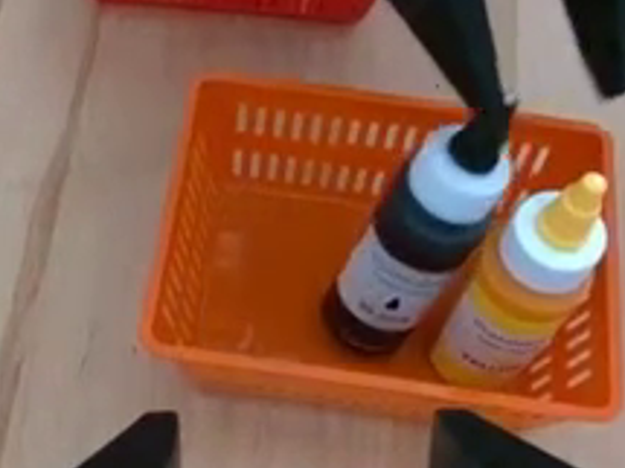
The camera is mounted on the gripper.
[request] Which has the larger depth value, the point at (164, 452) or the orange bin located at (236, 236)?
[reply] orange bin located at (236, 236)
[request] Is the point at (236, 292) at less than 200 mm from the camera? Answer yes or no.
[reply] no
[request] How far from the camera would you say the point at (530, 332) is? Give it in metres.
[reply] 0.300
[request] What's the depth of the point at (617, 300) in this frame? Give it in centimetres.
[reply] 31.7
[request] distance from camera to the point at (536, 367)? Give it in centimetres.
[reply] 34.5
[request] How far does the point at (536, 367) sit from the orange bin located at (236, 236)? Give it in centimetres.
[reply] 12.3
